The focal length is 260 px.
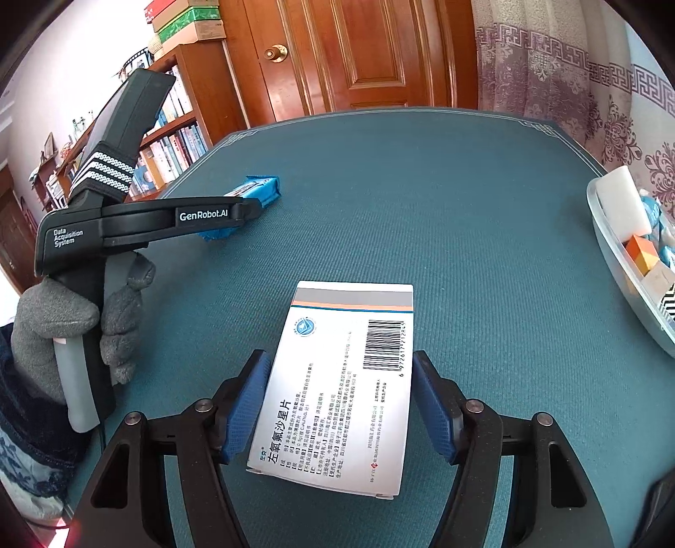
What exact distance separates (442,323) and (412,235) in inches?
3.01

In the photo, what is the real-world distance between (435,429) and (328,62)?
94.4cm

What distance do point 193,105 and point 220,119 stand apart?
0.122 metres

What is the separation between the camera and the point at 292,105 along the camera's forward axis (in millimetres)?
751

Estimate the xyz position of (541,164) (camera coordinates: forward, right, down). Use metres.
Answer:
(0.226, 0.255, -0.153)

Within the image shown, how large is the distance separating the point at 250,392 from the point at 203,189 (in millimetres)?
346

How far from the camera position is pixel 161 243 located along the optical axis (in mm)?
259

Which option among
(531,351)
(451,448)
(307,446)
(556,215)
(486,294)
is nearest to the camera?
(451,448)

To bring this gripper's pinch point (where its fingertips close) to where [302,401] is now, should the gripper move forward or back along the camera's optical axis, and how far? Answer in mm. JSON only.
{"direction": "back", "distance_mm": 30}

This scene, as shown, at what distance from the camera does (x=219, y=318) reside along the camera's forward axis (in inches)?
6.60

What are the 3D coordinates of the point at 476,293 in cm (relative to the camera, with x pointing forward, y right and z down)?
(14.2, 8.3, 0.5)

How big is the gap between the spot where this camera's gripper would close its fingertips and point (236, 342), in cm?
7.0

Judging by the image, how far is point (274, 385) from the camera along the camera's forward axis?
0.105 m

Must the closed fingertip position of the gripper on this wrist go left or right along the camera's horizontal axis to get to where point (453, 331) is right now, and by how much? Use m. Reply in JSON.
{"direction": "right", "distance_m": 0.061}

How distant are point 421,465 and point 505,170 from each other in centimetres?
28.7

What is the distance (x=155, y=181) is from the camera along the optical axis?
0.892 metres

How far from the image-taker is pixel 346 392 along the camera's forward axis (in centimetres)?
10.0

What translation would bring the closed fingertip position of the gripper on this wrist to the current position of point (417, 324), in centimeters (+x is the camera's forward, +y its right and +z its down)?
(0.9, 4.2, -1.5)

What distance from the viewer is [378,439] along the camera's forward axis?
86 mm

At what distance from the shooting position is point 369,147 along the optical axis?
0.300 m

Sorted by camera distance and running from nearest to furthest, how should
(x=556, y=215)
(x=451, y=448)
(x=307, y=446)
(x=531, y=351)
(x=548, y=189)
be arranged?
(x=451, y=448)
(x=307, y=446)
(x=531, y=351)
(x=556, y=215)
(x=548, y=189)

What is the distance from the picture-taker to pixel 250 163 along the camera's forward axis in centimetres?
34.8

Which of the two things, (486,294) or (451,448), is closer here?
(451,448)

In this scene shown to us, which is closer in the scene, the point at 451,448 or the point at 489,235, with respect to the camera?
the point at 451,448

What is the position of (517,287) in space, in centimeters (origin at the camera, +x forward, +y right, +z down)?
(13.7, 11.4, 0.1)

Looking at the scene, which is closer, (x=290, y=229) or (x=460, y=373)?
(x=460, y=373)

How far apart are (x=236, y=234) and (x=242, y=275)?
0.197 feet
